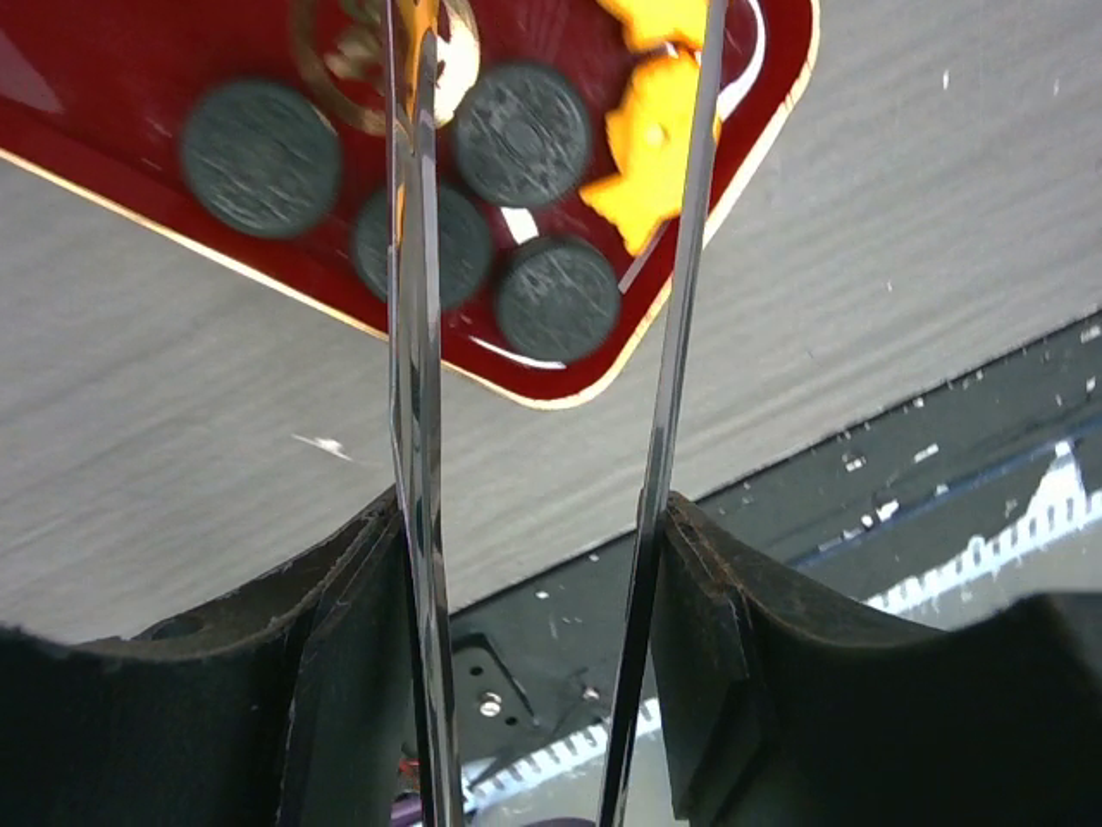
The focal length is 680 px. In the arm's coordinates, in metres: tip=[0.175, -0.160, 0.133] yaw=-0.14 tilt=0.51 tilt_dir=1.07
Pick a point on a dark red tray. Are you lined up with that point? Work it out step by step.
Dark red tray: pixel (105, 76)
Going straight down, the gripper lands at: (484, 357)
Offset right in the picture ~ -0.107 m
Offset up in the picture ~ 0.090 m
Picture right, in the arm's axes = (cos(yaw), sin(yaw)) = (cos(-0.14), sin(-0.14)) = (0.990, -0.140)
Picture up, in the arm's axes = (-sin(yaw), cos(yaw)) = (0.140, 0.990)
Move = offset right * picture right + offset up * picture up = -0.107 * (0.990, -0.140) + 0.090 * (0.140, 0.990) = (-0.093, 0.104) m
Goal = tip + move = (0.175, -0.160) + (-0.093, 0.104) = (0.082, -0.056) m
Distance to move = sqrt((-0.093)**2 + 0.104**2) = 0.140 m
Lined up (within 0.02 m)? 0.140 >= 0.02, so no
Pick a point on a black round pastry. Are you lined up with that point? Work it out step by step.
Black round pastry: pixel (259, 147)
Going straight down, the gripper lands at: (484, 357)
Offset right in the picture ~ -0.065 m
Offset up in the picture ~ 0.071 m
Picture right, in the arm's axes = (cos(yaw), sin(yaw)) = (cos(-0.14), sin(-0.14)) = (0.990, -0.140)
Picture up, in the arm's axes = (-sin(yaw), cos(yaw)) = (0.140, 0.990)
Move = offset right * picture right + offset up * picture up = -0.065 * (0.990, -0.140) + 0.071 * (0.140, 0.990) = (-0.054, 0.079) m
Goal = tip + move = (0.175, -0.160) + (-0.054, 0.079) = (0.121, -0.081) m
Distance to move = sqrt((-0.054)**2 + 0.079**2) = 0.096 m
Lined up (within 0.02 m)? 0.096 >= 0.02, so no
